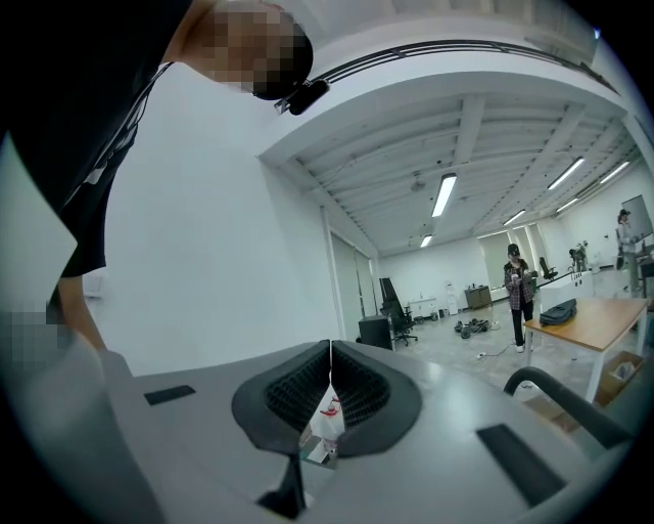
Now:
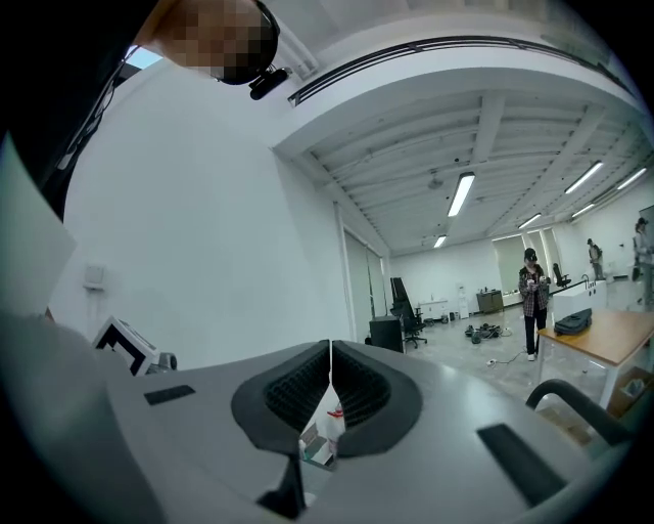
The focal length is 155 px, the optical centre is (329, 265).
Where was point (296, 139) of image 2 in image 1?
[282, 147]
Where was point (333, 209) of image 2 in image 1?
[320, 213]
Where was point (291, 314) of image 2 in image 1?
[280, 317]
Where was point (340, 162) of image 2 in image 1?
[325, 167]
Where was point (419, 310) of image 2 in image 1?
[408, 309]
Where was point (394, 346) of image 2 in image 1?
[386, 345]
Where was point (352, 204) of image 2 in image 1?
[338, 207]
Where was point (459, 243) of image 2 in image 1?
[445, 241]
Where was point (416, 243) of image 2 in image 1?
[403, 243]
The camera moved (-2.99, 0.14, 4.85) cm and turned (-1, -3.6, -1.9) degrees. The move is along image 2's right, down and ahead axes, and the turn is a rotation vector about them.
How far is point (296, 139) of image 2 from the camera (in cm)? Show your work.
In image 1: (282, 147)
Lens distortion: too large to triangulate
Estimated depth ≈ 105.4 cm
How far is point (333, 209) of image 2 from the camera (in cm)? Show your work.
In image 1: (320, 213)
Lens distortion: small
With the camera's turn undone = (320, 213) rotated by (1, 3.6, 1.9) degrees = (332, 210)
Shift in x = 332 - 333 = -1 px, too small to triangulate
Estimated depth ≈ 201.3 cm
